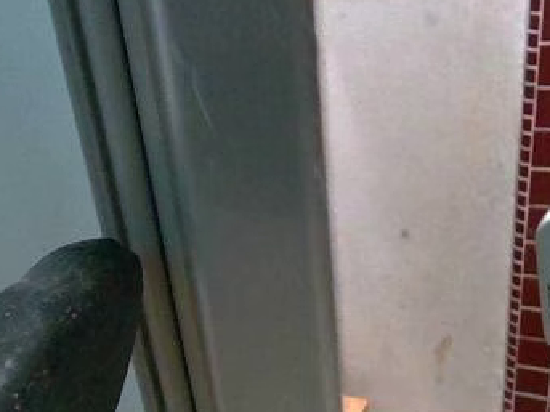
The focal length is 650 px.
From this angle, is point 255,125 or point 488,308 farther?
point 488,308

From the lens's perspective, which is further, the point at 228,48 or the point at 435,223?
the point at 435,223

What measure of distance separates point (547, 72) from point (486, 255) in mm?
245

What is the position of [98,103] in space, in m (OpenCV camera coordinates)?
(-0.025, -0.014, 0.093)

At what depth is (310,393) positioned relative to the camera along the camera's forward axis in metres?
0.113

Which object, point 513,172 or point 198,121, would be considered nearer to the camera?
point 198,121

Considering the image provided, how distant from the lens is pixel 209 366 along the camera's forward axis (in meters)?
0.110

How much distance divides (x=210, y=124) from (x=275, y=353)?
0.132 ft

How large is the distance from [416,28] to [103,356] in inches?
29.44

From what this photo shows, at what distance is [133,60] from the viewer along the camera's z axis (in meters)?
0.091

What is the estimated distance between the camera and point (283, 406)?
113 millimetres

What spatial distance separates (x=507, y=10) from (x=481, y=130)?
0.460ft

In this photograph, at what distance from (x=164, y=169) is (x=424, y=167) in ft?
2.488

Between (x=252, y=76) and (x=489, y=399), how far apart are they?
903 millimetres

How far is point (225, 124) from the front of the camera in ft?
0.326

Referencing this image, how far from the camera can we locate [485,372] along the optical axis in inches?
34.78

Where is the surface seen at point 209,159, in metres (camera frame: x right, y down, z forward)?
(-0.010, -0.007, 0.100)

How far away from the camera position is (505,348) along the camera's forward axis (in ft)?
2.814

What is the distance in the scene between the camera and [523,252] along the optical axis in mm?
798

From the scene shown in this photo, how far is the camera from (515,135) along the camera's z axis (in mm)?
762

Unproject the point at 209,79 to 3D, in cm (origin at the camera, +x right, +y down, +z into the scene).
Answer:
(-1.0, -1.9, 9.8)
